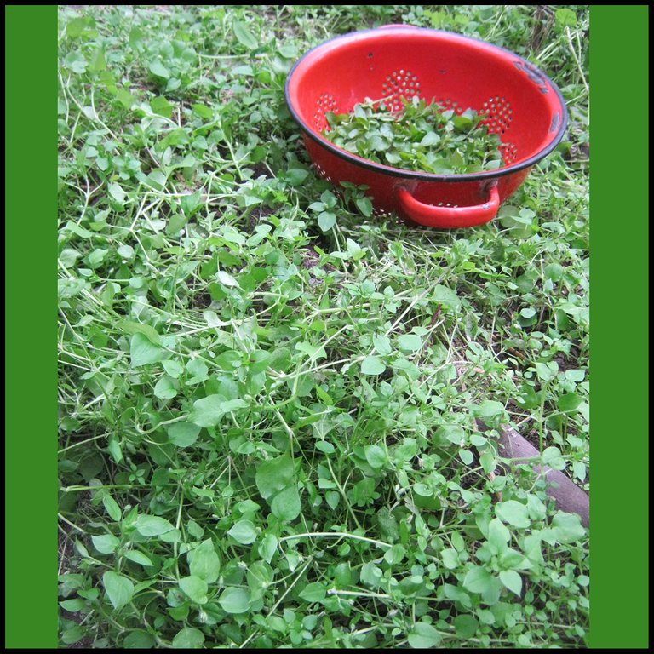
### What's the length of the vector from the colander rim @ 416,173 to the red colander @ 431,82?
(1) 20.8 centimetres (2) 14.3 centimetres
1

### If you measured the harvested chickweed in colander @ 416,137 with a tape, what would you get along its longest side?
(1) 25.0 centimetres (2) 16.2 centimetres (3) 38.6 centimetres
2

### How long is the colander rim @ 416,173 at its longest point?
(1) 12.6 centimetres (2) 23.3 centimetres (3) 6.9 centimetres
2

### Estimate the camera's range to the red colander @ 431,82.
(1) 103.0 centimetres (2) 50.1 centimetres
1

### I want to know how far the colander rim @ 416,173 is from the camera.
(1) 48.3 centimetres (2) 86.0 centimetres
2

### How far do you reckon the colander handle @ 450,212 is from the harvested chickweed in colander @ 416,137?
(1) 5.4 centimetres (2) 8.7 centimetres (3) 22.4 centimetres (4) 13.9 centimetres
4

